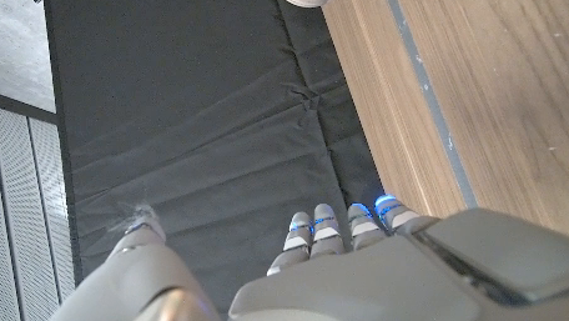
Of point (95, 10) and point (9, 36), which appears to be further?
point (9, 36)

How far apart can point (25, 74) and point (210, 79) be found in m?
1.273

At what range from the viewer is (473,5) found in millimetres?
194

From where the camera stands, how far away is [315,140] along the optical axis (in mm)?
642

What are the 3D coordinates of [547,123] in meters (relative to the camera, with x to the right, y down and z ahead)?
(0.134, -0.017, 0.166)

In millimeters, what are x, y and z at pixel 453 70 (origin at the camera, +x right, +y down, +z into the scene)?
(123, -60, 230)

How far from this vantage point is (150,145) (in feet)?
2.450

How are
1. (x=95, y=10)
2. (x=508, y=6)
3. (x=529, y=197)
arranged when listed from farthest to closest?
(x=95, y=10)
(x=529, y=197)
(x=508, y=6)

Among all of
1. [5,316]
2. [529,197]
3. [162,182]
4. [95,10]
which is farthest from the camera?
[5,316]

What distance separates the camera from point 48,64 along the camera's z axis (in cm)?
129.0

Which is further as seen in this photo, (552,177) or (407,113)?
(407,113)

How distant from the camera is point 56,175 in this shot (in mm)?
1511

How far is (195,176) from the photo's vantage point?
2.313ft

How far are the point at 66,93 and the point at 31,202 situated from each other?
87.3 cm

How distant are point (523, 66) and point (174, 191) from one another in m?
0.698

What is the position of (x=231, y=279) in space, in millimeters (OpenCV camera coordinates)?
(-132, 269, 650)

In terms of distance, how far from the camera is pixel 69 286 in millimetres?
1335

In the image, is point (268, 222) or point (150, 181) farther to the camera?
point (150, 181)

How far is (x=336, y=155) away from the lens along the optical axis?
62.5 cm

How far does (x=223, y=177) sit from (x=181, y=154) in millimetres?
141

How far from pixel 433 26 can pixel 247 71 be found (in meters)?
0.526

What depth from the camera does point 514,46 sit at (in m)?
0.173

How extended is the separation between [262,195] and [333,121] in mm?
222
